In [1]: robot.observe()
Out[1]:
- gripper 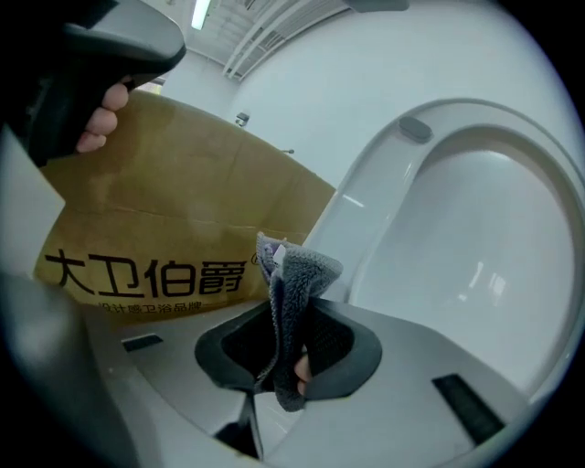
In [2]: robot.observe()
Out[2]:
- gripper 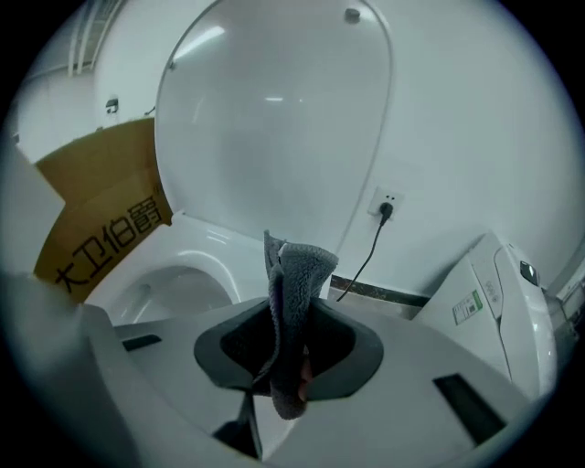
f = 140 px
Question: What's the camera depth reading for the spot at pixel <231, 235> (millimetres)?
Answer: Roughly 217 mm from the viewpoint.

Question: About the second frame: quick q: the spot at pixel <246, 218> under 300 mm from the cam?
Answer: yes

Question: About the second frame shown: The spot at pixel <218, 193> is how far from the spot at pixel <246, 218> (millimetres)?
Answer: Estimated: 58 mm.

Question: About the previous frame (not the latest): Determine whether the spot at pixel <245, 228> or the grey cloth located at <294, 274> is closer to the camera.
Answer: The grey cloth located at <294, 274>.

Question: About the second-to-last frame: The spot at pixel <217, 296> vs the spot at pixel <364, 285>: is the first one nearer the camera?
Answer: no

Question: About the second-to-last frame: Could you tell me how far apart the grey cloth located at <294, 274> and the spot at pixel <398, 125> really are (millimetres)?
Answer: Around 184 mm.

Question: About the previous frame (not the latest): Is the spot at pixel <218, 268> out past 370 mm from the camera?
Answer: no

